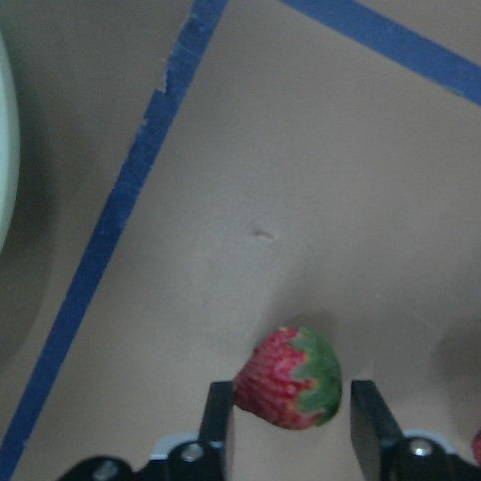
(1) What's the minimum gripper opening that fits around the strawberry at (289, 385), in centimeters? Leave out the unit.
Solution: 3.0
